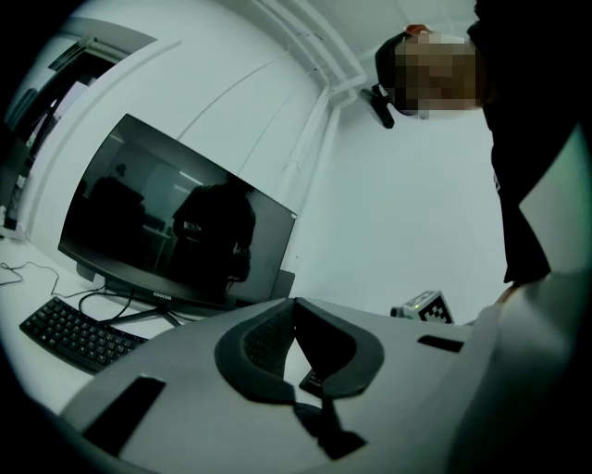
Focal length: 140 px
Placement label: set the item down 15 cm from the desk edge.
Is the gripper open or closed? Closed, with the tips together
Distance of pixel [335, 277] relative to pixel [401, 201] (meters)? 0.621
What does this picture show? A fisheye view over a gripper shows a desk with a switched-off monitor and a keyboard, with a person standing on the right.
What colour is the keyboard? The keyboard is black.
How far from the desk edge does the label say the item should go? 15 cm
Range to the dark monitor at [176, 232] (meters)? 0.270
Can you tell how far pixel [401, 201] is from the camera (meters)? 0.712
